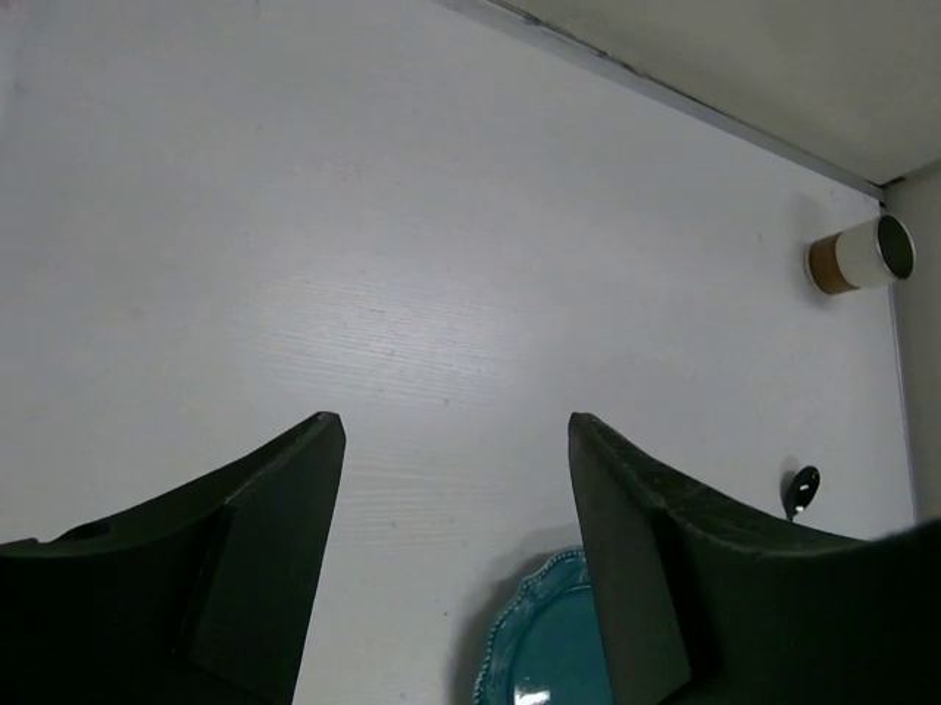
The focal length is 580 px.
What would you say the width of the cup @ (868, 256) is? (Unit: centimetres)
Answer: roughly 6.8 centimetres
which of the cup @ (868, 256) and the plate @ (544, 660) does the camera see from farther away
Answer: the cup
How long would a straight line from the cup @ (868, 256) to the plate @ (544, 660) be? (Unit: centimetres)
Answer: roughly 52.8 centimetres
